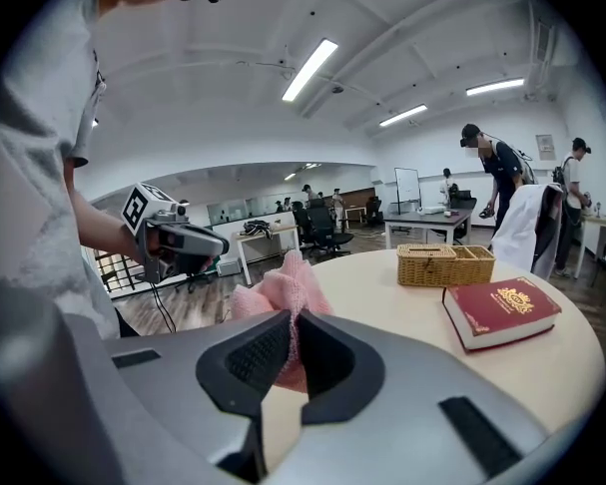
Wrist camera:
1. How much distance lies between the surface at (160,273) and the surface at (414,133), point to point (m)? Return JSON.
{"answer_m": 5.62}
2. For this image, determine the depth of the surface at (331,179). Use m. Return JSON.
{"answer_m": 5.31}
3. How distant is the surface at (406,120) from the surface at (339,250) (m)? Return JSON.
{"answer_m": 4.13}
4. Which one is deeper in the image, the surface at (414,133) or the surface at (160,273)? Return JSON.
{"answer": "surface at (414,133)"}
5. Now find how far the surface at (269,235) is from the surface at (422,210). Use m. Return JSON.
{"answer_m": 2.08}
